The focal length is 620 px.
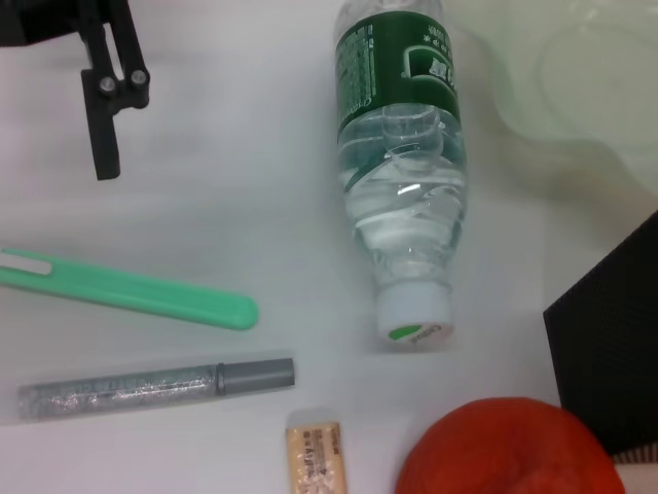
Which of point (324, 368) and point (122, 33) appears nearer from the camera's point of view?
point (122, 33)

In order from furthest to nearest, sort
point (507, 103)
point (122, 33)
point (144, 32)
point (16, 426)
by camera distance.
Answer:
point (144, 32), point (507, 103), point (16, 426), point (122, 33)

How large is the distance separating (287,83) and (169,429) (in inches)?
7.58

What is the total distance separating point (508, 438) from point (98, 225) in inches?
8.20

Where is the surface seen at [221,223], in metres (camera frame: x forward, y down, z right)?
(0.308, -0.012, -0.057)

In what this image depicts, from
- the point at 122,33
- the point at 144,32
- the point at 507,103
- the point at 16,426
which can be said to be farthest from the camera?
the point at 144,32

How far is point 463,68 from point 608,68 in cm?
8.7

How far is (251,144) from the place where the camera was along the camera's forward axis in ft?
1.080

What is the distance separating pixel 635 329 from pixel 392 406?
0.106 meters

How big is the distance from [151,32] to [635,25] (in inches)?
11.35

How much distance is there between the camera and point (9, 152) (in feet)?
1.034

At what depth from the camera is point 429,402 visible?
0.914 ft

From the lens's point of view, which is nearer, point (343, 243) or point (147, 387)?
point (147, 387)

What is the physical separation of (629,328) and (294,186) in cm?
17.0

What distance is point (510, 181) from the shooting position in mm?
332

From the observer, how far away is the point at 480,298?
0.302 meters

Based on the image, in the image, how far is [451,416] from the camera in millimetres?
258

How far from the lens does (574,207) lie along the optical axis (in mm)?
328

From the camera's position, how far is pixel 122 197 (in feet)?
1.017

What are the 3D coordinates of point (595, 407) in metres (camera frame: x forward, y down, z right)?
(0.252, 0.064, 0.104)

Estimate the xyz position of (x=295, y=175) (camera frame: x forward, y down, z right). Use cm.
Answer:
(32.3, -3.8, -2.1)

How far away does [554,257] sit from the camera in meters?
0.314

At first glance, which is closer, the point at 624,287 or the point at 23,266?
the point at 624,287
